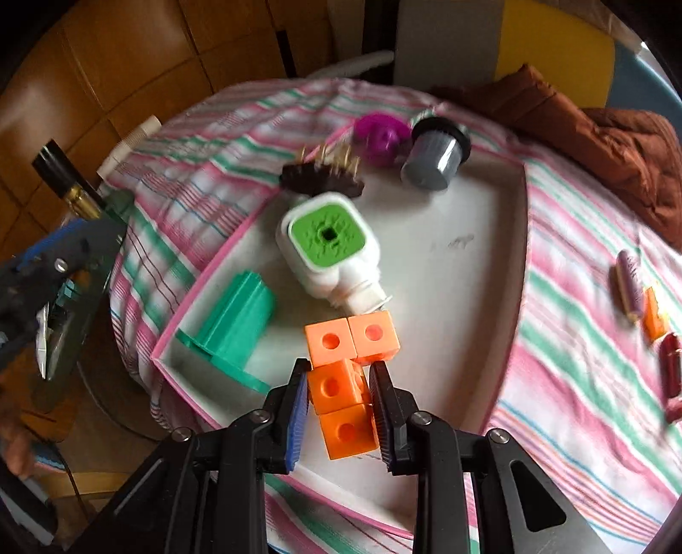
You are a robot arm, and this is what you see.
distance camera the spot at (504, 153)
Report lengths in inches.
9.6
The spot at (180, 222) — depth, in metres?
0.245
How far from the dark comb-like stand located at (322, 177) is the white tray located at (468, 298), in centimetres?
12.5
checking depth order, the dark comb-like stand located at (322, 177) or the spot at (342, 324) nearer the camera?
spot at (342, 324)
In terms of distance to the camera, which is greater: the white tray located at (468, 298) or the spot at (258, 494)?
white tray located at (468, 298)
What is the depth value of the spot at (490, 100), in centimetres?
24.5
